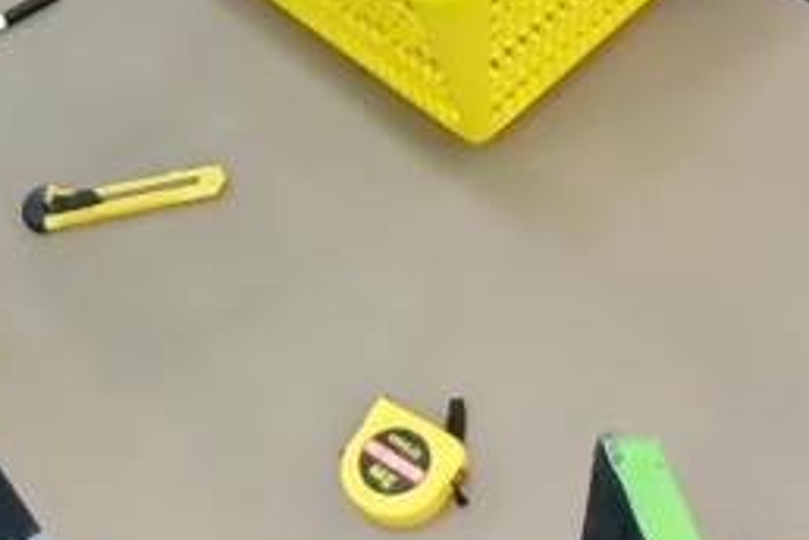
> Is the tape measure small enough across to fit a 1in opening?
no
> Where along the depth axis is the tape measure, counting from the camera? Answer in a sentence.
The depth of the tape measure is 22.6in.
